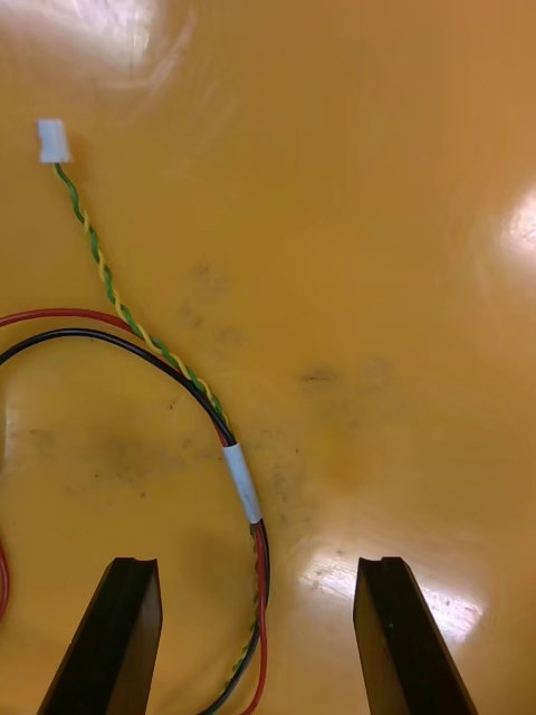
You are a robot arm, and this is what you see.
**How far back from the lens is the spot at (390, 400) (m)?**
0.11 m

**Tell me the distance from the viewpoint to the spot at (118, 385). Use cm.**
11 cm

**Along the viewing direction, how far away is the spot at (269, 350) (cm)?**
11 cm

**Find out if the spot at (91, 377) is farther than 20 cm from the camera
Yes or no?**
no

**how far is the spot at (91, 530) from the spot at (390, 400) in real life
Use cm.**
9 cm

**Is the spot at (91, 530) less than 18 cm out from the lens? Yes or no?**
yes

